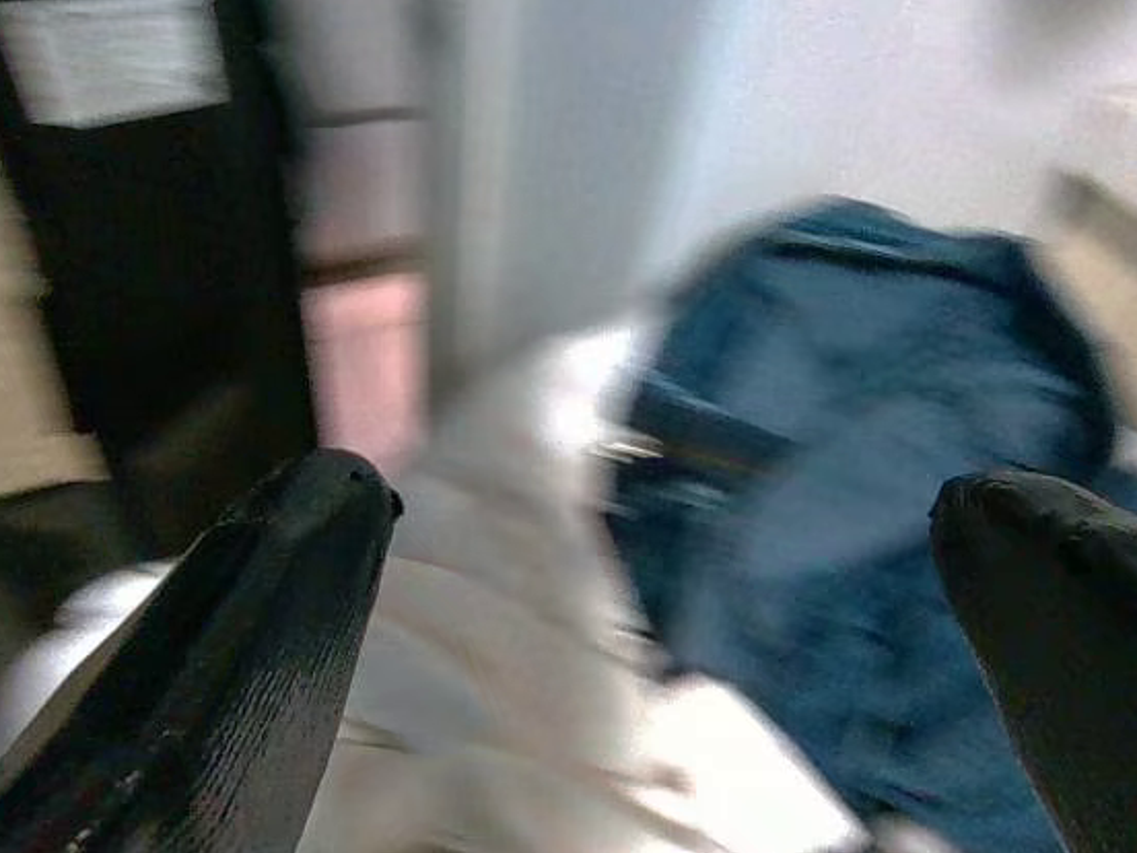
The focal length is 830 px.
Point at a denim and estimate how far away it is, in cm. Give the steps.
Pixel: (866, 357)
Opposite edges: (839, 790), (877, 209)
Span in the image = √((877 - 839)² + (790 - 209)²) = 582 px
Real span ≈ 19.2 cm
Depth = focal length · real span / span in the image = 830 · 19.2 / 582 = 27.4 cm
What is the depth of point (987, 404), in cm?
28.1
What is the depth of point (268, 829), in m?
0.070
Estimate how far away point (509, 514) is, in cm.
23.9
